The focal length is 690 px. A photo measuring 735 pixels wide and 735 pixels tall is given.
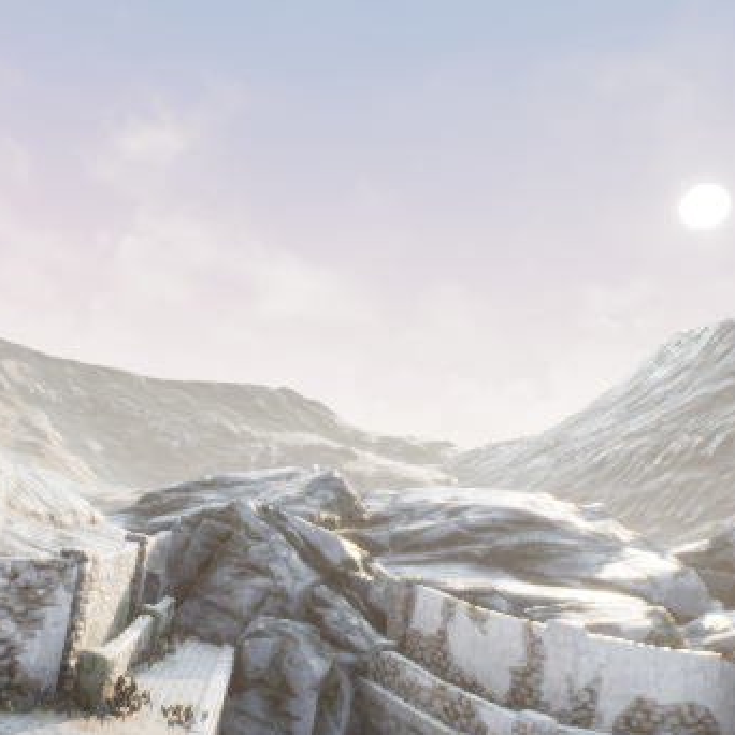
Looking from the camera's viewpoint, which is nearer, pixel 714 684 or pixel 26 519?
pixel 714 684

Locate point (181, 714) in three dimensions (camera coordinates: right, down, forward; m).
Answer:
(-4.16, 7.81, 14.29)

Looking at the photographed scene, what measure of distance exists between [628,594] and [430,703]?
13.2m

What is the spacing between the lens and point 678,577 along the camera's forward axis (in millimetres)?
30778

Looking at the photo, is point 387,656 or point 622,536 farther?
point 622,536

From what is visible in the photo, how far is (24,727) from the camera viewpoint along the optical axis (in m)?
11.8

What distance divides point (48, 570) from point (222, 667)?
6862mm

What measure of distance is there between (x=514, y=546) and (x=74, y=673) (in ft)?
71.9

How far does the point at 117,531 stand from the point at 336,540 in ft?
28.5

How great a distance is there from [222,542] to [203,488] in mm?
9843

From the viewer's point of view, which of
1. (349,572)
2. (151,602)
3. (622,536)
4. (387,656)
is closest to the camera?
(387,656)

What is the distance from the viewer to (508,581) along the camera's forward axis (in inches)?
1097

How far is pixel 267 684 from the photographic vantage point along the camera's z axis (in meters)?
19.8

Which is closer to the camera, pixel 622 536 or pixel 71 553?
pixel 71 553

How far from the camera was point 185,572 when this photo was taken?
2368 cm

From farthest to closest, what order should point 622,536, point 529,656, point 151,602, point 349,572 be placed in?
1. point 622,536
2. point 349,572
3. point 151,602
4. point 529,656

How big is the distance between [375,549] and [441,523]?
3.71 m

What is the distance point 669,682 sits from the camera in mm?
17533

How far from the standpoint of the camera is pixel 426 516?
34176 millimetres

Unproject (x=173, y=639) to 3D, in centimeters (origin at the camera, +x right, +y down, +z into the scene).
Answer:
(-634, 892, 2091)

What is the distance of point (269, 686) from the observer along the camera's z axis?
19.8m

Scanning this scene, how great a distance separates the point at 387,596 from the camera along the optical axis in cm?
2390

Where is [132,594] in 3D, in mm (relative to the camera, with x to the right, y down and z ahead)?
(-7207, 7023, 19571)
